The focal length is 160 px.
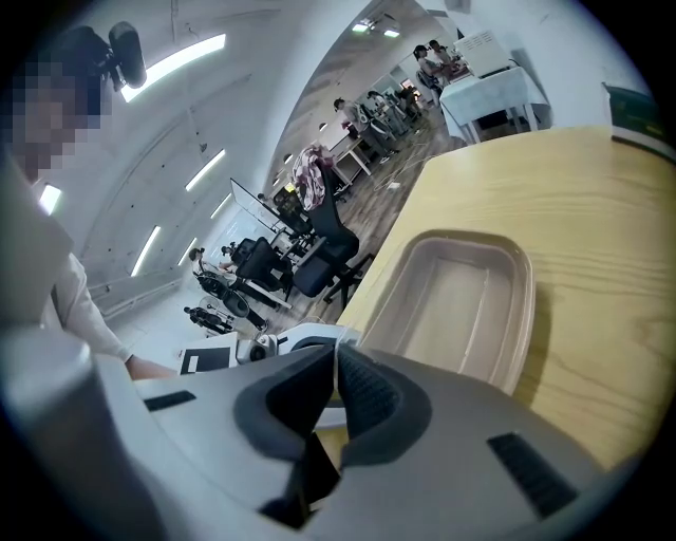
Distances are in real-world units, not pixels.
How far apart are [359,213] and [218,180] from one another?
4754 mm

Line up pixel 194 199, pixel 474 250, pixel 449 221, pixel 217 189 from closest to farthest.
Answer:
pixel 474 250 < pixel 449 221 < pixel 194 199 < pixel 217 189

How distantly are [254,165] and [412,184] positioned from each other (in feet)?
16.798

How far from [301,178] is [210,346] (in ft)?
3.668

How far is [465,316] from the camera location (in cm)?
13.0

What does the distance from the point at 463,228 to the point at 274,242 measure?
2021 millimetres

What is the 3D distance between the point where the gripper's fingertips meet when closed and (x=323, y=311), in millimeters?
1514

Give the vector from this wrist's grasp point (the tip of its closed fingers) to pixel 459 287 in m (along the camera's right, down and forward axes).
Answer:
(0.142, -0.031, 0.042)

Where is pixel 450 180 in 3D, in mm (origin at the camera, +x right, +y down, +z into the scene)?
(216, -166, 242)

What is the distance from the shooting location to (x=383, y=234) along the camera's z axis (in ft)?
5.282

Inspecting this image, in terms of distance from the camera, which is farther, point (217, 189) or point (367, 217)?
point (217, 189)

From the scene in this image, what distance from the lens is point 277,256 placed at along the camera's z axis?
6.123 feet

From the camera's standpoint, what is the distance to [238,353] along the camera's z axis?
12.4 cm

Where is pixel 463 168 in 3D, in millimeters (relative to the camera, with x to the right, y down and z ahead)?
(243, -191, 229)

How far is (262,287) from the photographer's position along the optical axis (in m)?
2.002

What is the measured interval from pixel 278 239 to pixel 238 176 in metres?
4.410

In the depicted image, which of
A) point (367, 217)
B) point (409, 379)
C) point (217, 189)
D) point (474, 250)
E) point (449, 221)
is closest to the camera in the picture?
point (409, 379)

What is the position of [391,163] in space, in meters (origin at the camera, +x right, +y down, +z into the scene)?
(1.061, -2.029, 2.686)

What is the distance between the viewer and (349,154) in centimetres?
330.2

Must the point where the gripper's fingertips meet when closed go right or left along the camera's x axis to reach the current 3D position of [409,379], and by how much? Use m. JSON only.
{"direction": "right", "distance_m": 0.040}

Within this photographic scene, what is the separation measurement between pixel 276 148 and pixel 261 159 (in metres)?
0.930

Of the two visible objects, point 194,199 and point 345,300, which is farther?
point 194,199

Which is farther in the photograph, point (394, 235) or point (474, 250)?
point (394, 235)

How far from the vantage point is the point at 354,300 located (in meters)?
0.270

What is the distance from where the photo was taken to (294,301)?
218.7 cm

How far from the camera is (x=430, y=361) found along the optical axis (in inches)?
5.15

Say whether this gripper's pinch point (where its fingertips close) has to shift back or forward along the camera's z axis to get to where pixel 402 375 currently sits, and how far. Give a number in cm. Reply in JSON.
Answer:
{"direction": "back", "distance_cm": 4.3}
